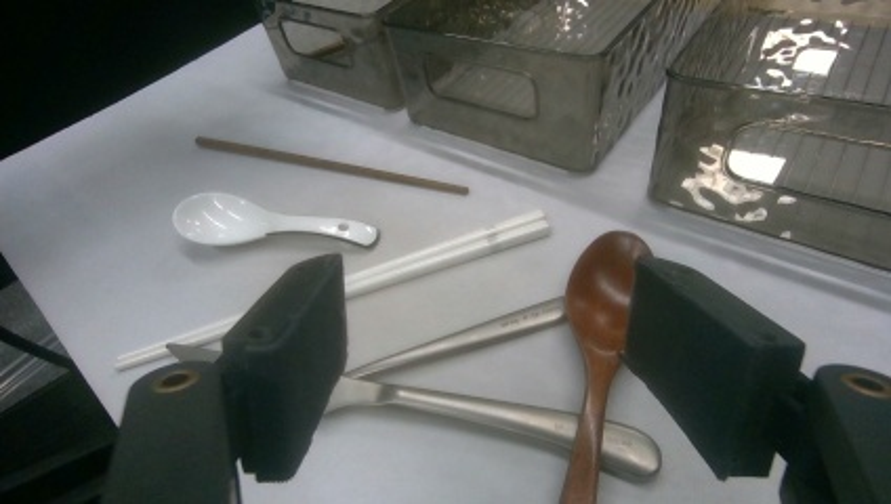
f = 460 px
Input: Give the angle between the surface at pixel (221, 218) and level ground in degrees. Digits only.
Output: 21
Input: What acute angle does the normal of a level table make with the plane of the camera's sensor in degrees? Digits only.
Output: 48
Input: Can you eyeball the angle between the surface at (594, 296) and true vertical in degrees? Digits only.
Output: 72
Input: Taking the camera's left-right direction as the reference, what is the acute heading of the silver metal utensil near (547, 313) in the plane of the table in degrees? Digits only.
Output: 16
